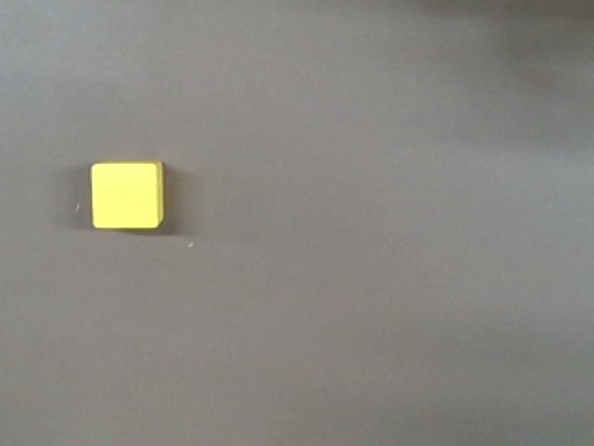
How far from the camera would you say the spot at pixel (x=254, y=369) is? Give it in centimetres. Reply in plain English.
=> The distance from the camera to the spot at pixel (x=254, y=369) is 61.8 centimetres.
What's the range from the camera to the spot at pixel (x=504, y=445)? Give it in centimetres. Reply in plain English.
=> In camera coordinates, the spot at pixel (x=504, y=445) has a depth of 64.5 centimetres.
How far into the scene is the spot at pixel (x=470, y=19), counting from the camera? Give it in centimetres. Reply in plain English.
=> The z-distance from the camera to the spot at pixel (x=470, y=19) is 59.5 centimetres.
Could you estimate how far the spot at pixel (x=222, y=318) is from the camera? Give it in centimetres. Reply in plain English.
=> The depth of the spot at pixel (x=222, y=318) is 60.9 centimetres.
